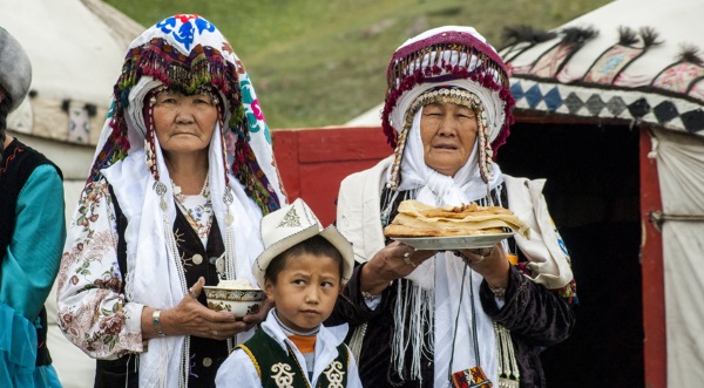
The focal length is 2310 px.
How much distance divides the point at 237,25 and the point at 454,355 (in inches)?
1663

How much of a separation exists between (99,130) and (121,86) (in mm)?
6696

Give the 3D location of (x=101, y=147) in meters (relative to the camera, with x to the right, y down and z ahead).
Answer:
(-0.81, -0.15, 7.43)

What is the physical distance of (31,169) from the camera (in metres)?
6.93

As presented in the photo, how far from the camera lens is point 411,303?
724cm

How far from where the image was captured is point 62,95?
44.2ft

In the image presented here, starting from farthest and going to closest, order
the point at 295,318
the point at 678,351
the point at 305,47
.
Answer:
the point at 305,47, the point at 678,351, the point at 295,318

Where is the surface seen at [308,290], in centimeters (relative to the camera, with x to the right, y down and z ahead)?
(-13, 28, 666)

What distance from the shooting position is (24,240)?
6865 mm

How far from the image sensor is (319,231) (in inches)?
266

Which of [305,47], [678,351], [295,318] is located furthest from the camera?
[305,47]

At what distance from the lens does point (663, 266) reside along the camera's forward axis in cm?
1159

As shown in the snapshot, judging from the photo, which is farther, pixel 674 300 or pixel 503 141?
pixel 674 300

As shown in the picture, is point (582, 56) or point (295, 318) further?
point (582, 56)

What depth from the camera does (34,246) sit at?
271 inches

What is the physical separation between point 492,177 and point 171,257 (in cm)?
113

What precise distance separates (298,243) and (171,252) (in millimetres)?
478

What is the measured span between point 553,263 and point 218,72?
3.93 feet

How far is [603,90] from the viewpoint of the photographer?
11.5 metres

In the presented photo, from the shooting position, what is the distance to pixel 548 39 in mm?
12466

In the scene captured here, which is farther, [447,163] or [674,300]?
[674,300]

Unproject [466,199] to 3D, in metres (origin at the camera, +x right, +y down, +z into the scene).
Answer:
(0.36, 0.02, 7.35)

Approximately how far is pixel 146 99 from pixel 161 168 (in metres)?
0.23
